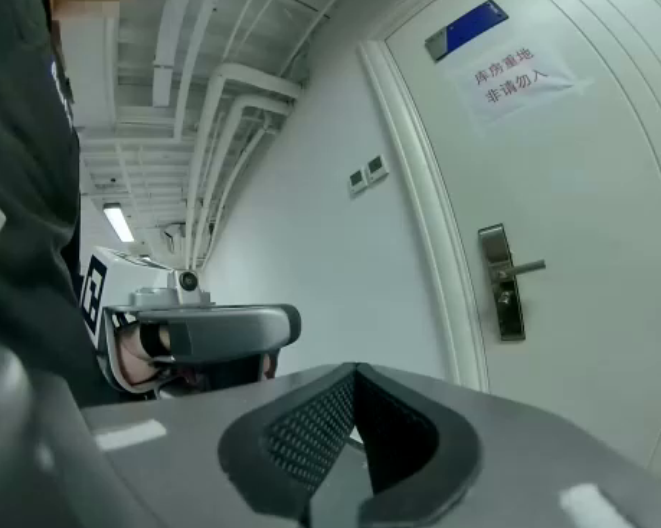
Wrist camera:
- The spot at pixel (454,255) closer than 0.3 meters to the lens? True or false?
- false
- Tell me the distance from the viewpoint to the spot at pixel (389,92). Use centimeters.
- That's 66.3 centimeters.
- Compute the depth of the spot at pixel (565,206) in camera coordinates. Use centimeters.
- Roughly 33.4 centimeters.
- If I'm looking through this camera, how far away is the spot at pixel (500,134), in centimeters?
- Depth: 42.7 centimeters.
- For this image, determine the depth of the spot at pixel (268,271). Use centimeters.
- The camera is 176.3 centimeters from the spot at pixel (268,271).
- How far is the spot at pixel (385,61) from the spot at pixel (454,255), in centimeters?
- I'd say 80.8 centimeters.
